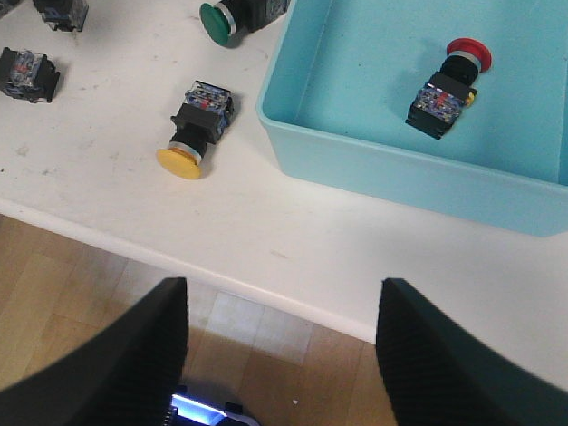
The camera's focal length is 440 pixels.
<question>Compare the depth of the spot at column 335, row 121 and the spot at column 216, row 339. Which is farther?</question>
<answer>The spot at column 216, row 339.</answer>
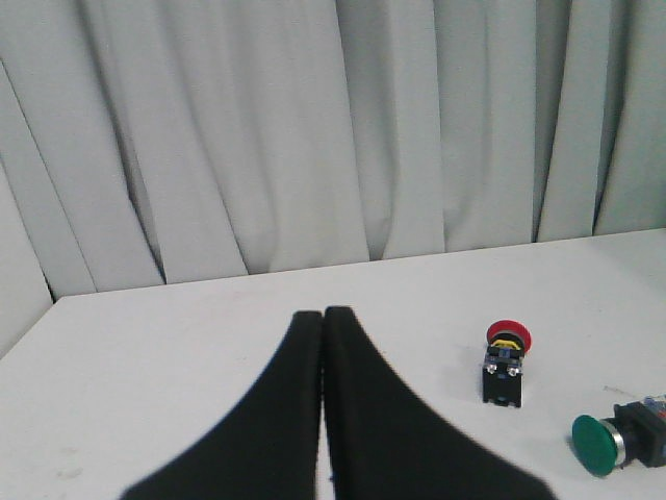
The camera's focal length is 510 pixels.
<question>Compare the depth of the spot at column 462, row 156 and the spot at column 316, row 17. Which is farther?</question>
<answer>The spot at column 462, row 156.</answer>
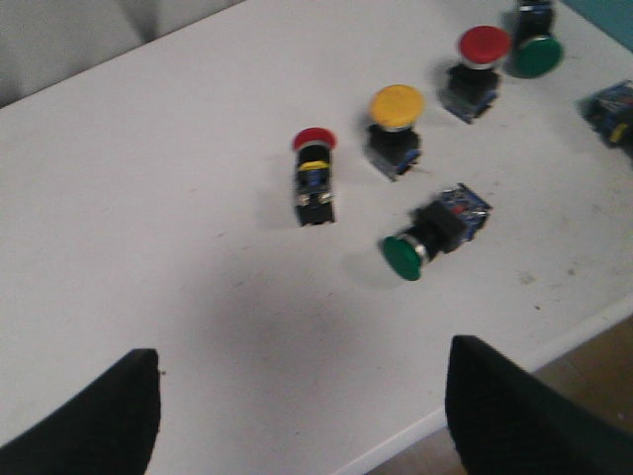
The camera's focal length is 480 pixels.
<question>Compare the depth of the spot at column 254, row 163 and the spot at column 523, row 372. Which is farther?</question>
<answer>The spot at column 254, row 163.</answer>
